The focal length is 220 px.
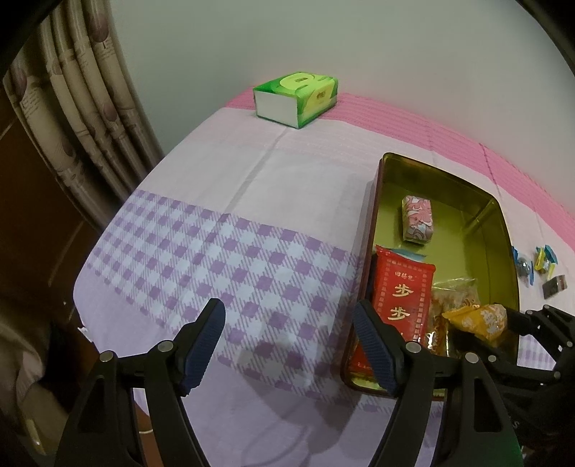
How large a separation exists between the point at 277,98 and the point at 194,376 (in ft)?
1.197

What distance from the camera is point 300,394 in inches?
5.59

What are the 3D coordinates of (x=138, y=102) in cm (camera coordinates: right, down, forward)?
(-58.7, -55.1, 58.9)

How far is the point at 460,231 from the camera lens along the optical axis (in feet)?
0.708

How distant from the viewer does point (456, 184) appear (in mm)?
207

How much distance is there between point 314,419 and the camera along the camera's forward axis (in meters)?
0.130

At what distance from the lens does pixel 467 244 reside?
206 millimetres

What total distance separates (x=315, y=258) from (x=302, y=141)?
7.62 inches

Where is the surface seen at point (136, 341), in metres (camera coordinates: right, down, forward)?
(-0.149, 0.097, 0.163)

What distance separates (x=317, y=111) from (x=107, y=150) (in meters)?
0.757

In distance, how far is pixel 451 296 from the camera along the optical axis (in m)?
0.151

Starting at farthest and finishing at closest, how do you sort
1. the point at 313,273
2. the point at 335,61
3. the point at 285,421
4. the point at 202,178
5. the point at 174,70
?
1. the point at 174,70
2. the point at 335,61
3. the point at 202,178
4. the point at 313,273
5. the point at 285,421

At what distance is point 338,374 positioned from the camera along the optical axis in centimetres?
15.0

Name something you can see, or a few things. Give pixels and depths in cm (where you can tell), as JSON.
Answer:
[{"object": "tin", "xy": [496, 252]}, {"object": "orange packet", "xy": [478, 320]}, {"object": "curtain", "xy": [90, 108]}, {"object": "red packet", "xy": [403, 295], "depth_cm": 15.4}, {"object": "green tissue box", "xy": [298, 97], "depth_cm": 27.9}]

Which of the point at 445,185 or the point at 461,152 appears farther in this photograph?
the point at 461,152

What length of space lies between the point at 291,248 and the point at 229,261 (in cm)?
6.1

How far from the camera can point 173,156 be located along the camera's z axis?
30.4 cm

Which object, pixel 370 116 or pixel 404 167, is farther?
pixel 370 116
